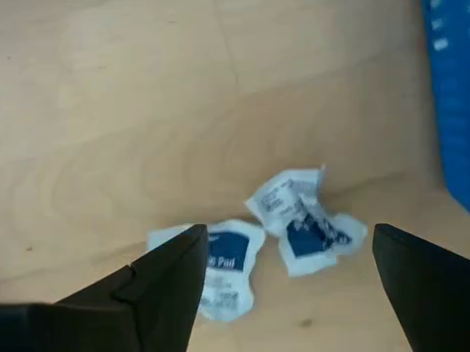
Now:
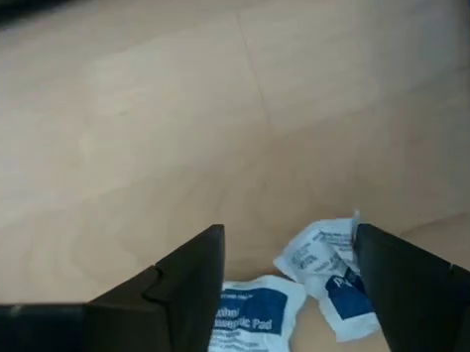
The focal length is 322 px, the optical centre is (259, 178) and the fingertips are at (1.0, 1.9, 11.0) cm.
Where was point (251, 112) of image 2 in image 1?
[221, 75]
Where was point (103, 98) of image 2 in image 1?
[78, 52]
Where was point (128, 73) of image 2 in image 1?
[103, 30]
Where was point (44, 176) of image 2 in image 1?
[22, 125]
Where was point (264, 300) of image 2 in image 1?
[228, 242]
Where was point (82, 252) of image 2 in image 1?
[62, 195]
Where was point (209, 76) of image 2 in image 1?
[183, 39]
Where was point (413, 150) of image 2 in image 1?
[364, 114]
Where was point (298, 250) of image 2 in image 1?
[268, 195]
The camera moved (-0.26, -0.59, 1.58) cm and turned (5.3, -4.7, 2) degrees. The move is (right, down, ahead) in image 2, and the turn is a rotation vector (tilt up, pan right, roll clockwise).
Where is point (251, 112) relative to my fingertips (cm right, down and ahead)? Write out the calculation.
Match in image 1: (221, 75)
Lens distortion: small
Corrected for the turn = (221, 75) rotated by (-5.3, 4.7, -2) degrees = (245, 108)
Parallax in x = 245 - 251 = -6 px, too small to triangulate
Depth ~ 11.6 cm
Right of the camera = (x - centre x) * depth / focal length = (251 - 259) * 11.6 / 322 = -0.3 cm
Down from the camera = (y - centre y) * depth / focal length = (112 - 178) * 11.6 / 322 = -2.4 cm
Offset = (right, down, depth) - fingertips = (-0.3, -2.4, 11.6) - (1.0, 1.9, 11.0) = (-1.3, -4.3, 0.6) cm
Between the fingers? no
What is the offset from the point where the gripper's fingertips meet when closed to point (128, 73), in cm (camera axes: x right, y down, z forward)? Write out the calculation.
Match in image 1: (103, 30)
Lens distortion: small
Corrected for the turn = (103, 30) rotated by (-5.3, 4.7, -2) degrees = (135, 74)
Parallax in x = 135 - 128 = 7 px, too small to triangulate
Depth ~ 11.5 cm
Right of the camera = (x - centre x) * depth / focal length = (128 - 259) * 11.5 / 322 = -4.7 cm
Down from the camera = (y - centre y) * depth / focal length = (73 - 178) * 11.5 / 322 = -3.8 cm
Offset = (right, down, depth) - fingertips = (-4.7, -3.8, 11.5) - (1.0, 1.9, 11.0) = (-5.7, -5.7, 0.5) cm
Between the fingers? no
